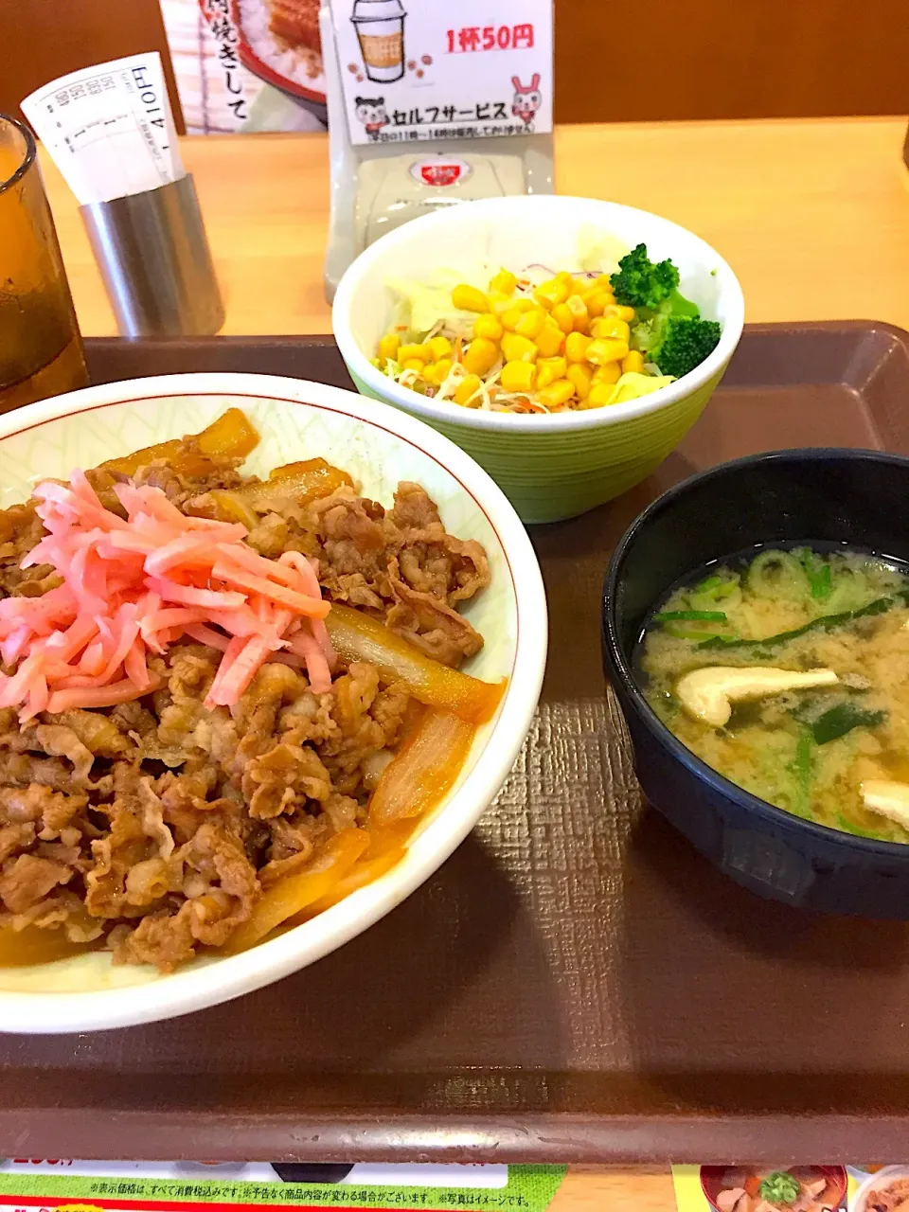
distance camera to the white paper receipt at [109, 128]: 0.45 m
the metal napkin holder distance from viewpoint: 0.49 m
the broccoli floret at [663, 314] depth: 0.43 m
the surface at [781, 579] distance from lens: 0.37 m
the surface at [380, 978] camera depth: 0.33 m
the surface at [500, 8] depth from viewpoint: 0.49 m
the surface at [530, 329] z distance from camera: 0.43 m
